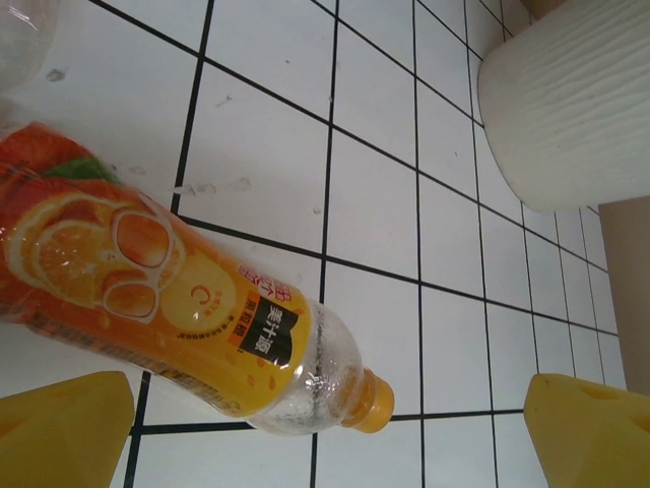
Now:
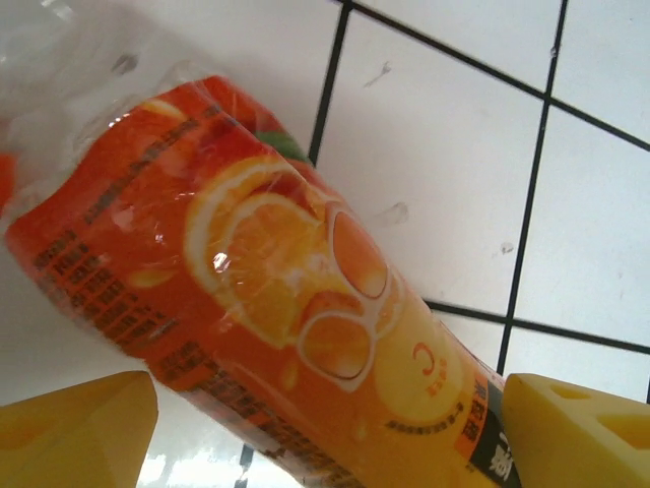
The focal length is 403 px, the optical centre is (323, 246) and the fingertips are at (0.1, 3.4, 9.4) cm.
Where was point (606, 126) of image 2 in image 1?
[369, 145]
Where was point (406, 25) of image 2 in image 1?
[239, 74]
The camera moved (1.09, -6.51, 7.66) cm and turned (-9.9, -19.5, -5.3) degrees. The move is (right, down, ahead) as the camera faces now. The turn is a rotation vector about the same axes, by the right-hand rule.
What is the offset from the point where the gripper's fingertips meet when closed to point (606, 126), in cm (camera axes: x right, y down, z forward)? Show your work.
In image 1: (369, 145)
Lens distortion: small
With the camera's turn undone = (369, 145) rotated by (9.9, 19.5, 5.3) degrees = (543, 62)
Shift in y = 62 - 126 = -64 px
Pixels from centre = 62 - 246 = -184 px
Depth = (focal length * move down - pixels from centre * move ahead) / shift = (403 * (-6.51) - (-184) * 7.66) / (-64) = (-2623.53 - (-1409.44)) / (-64) = -1214.09 / (-64) = 19.0 cm
Right of the camera ≈ 13.6 cm
Down from the camera ≈ -5.7 cm
From the fingertips = (right, down, depth) - fingertips = (13.6, -5.7, 19.0) - (0.1, 3.4, 9.4) = (13.5, -9.1, 9.6) cm
Between the fingers? no
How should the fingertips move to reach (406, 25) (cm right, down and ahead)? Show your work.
In image 1: (239, 74)
Lens distortion: small
With the camera's turn undone = (239, 74) rotated by (9.9, 19.5, 5.3) degrees = (398, -16)
Shift in y = -16 - 25 = -41 px
Pixels from centre = -16 - 246 = -262 px
Depth = (focal length * move down - pixels from centre * move ahead) / shift = (403 * (-6.51) - (-262) * 7.66) / (-41) = (-2623.53 - (-2006.92)) / (-41) = -616.61 / (-41) = 15.0 cm
Right of the camera = (x - centre x) * depth / focal length = (406 - 323) * 15.0 / 403 = 3.1 cm
Down from the camera = (y - centre y) * depth / focal length = (25 - 246) * 15.0 / 403 = -8.2 cm
From the fingertips = (right, down, depth) - fingertips = (3.1, -8.2, 15.0) - (0.1, 3.4, 9.4) = (3.0, -11.6, 5.6) cm
Between the fingers? no
